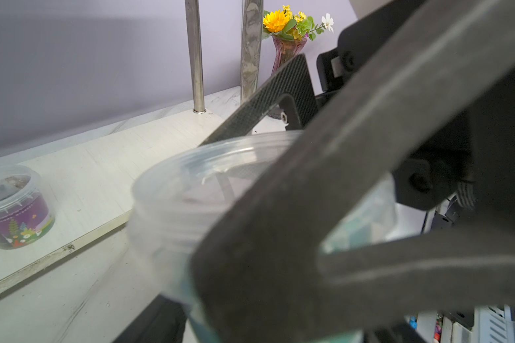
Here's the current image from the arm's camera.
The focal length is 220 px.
**How far from the camera would you say the container at pixel [18, 208] is?**
22.9cm

**to reach the container at pixel [18, 208] do the jaws go right? Write 1 for yes and 0 for no.**
0

